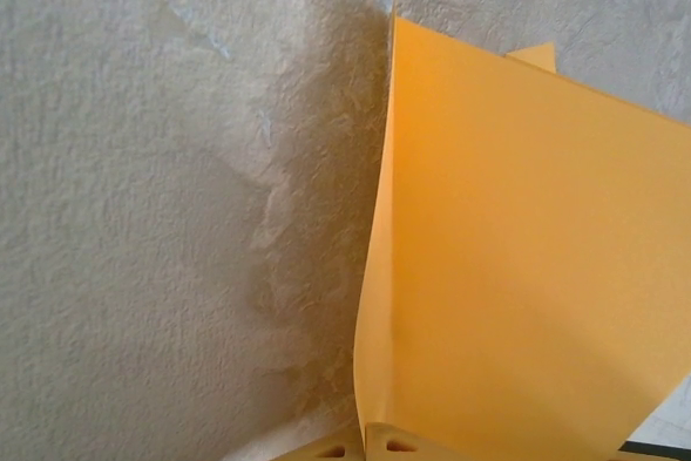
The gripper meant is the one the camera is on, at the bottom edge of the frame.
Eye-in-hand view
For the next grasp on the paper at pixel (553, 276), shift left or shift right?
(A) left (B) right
(B) right
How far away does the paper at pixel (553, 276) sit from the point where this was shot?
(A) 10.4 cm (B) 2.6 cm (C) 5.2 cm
(A) 10.4 cm
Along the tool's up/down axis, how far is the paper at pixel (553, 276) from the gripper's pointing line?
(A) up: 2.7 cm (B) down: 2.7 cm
(A) up: 2.7 cm
